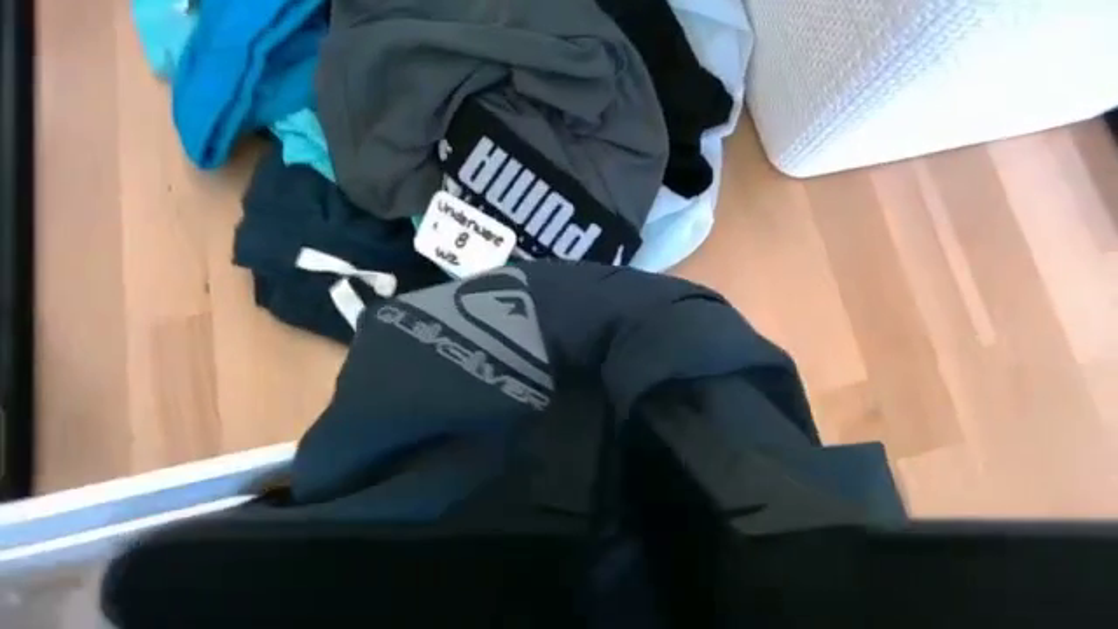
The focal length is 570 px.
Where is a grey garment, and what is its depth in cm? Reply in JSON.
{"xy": [416, 53], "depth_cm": 26.6}
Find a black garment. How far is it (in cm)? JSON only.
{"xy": [696, 102], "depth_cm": 33.1}
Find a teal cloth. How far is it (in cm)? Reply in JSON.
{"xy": [161, 51], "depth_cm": 36.1}
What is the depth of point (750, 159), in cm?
39.2
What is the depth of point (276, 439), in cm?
32.1
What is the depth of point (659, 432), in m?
0.080
